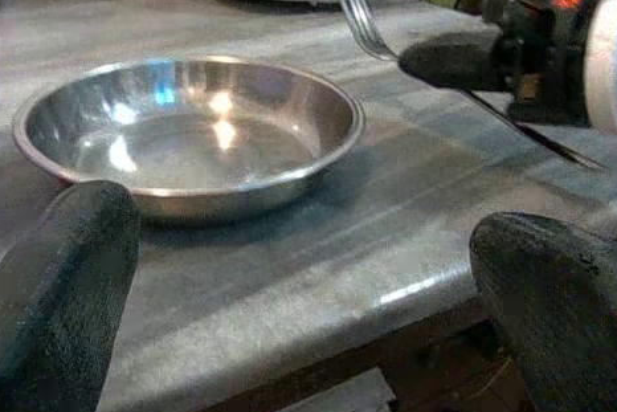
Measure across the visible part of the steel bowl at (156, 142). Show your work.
Actual span ~ 14.1 cm
Endpoints: (22, 149), (359, 134)
Span in the image = sqrt((359 - 22)**2 + (149 - 134)**2) = 337 px
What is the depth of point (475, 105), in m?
0.353
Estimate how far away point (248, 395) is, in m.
0.174
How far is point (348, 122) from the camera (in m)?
0.262
